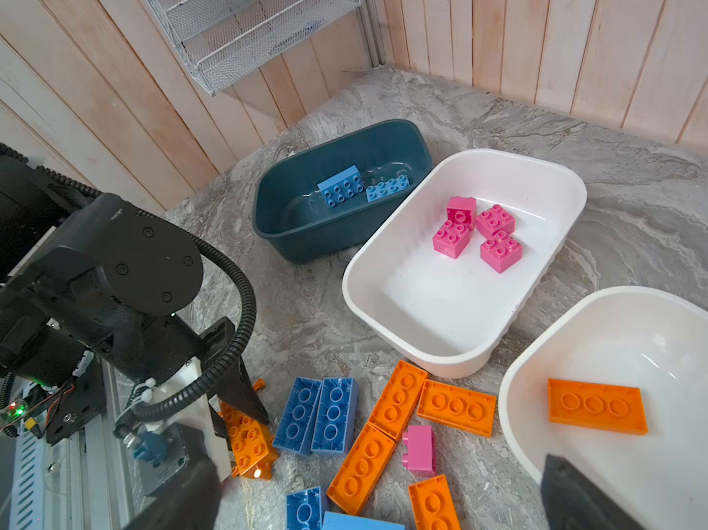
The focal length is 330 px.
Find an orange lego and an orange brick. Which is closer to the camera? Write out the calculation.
Orange lego: at (585, 404), depth ~ 26.0 cm
Orange brick: at (460, 408), depth ~ 29.1 cm
Depths: 26.0 < 29.1
Closer to the camera: orange lego
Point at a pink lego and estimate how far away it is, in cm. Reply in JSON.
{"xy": [417, 459], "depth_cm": 25.8}
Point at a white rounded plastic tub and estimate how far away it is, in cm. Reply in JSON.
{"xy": [440, 306], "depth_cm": 36.2}
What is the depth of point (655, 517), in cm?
22.4
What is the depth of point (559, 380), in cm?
27.4
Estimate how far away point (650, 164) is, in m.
0.392
